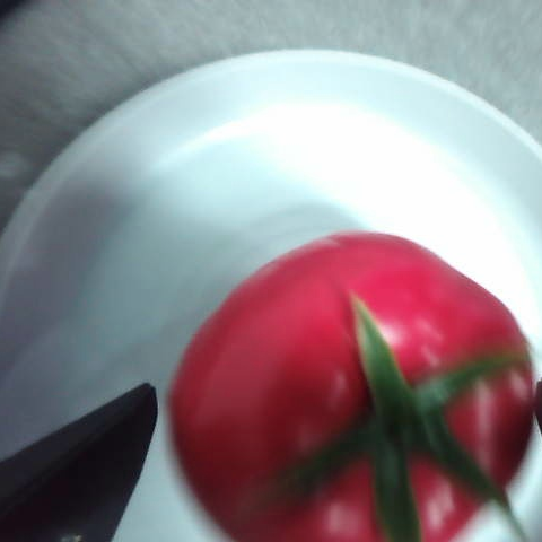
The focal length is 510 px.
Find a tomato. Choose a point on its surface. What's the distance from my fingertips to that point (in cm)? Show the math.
Where the fingertips would meet: at (352, 394), depth ~ 12.3 cm
Tomato: at (270, 386), depth ~ 9.4 cm
Forward = object depth - fingertip depth = 9.4 - 12.3 = -2.9 cm
Right of the fingertips ~ -1.5 cm
Down from the fingertips ~ -0.9 cm
Straight-line distance = sqrt(forward**2 + right**2 + down**2) = sqrt((-2.9)**2 + (-1.5)**2 + (-0.9)**2) = 3.4 cm
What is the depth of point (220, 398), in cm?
9.7
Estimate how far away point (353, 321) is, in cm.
9.4
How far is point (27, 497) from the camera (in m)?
0.080
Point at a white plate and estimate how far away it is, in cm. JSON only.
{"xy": [247, 157], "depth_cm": 16.4}
